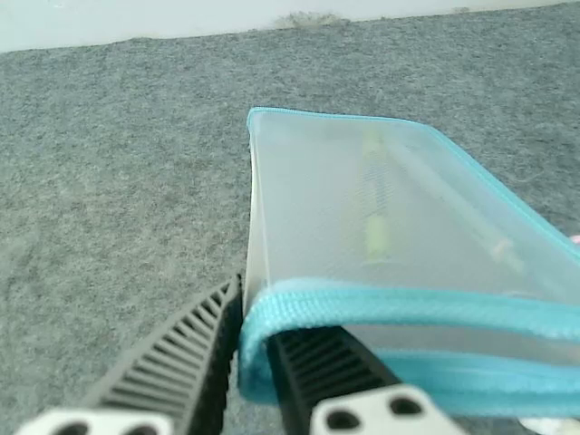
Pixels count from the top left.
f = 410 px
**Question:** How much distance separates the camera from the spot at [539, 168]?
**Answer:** Estimated at 26.1 centimetres.

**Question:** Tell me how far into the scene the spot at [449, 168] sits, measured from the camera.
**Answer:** Roughly 25.0 centimetres from the viewpoint.

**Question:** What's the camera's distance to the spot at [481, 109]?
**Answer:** I'd say 29.8 centimetres.

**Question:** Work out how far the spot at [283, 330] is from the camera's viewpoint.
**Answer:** That's 10.3 centimetres.

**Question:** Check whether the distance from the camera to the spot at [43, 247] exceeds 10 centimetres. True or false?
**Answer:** true

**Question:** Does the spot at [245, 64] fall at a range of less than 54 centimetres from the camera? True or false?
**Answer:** true

